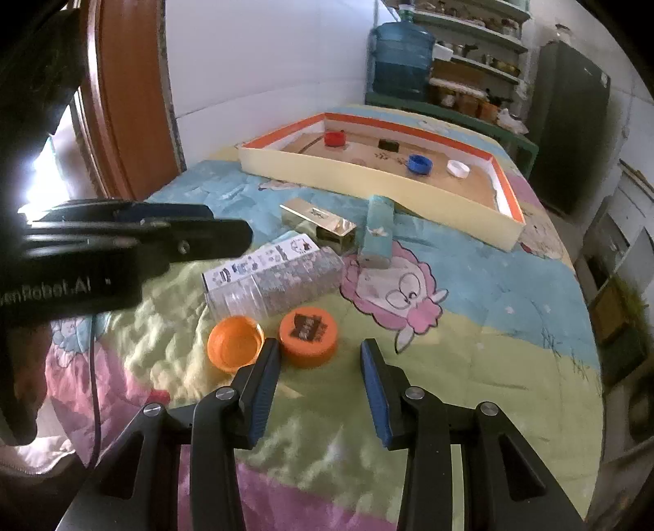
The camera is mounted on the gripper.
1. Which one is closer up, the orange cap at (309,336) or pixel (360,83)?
the orange cap at (309,336)
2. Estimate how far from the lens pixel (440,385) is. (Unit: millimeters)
112 millimeters
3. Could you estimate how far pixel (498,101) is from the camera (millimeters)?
1297 millimeters
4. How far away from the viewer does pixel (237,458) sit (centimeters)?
8.8 centimeters
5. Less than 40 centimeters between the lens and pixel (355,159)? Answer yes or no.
yes
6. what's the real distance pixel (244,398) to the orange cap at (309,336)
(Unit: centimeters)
5.0 centimeters
